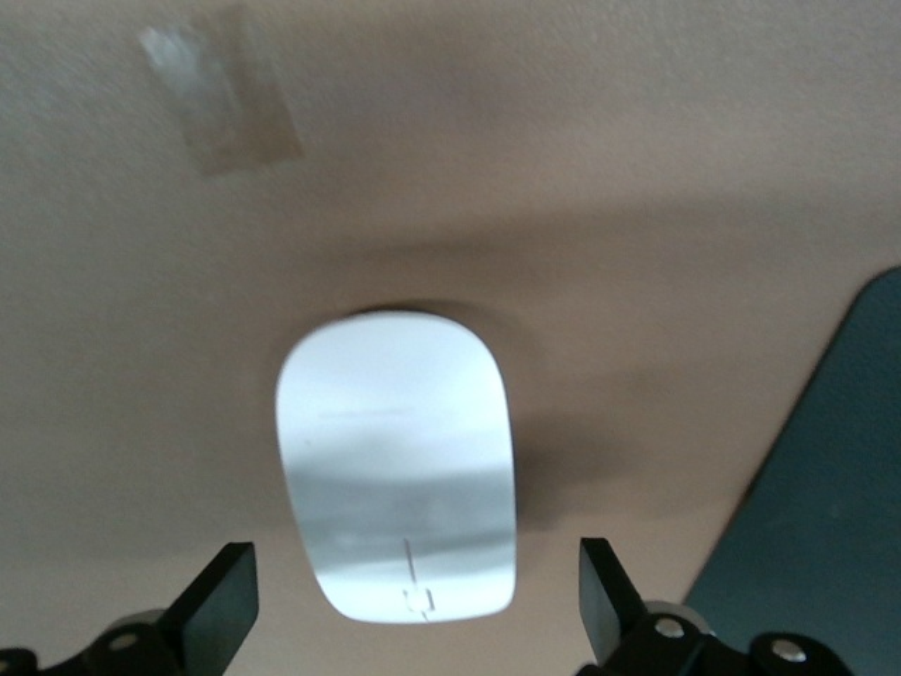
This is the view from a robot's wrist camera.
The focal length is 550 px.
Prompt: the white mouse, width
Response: 2.3 inches.

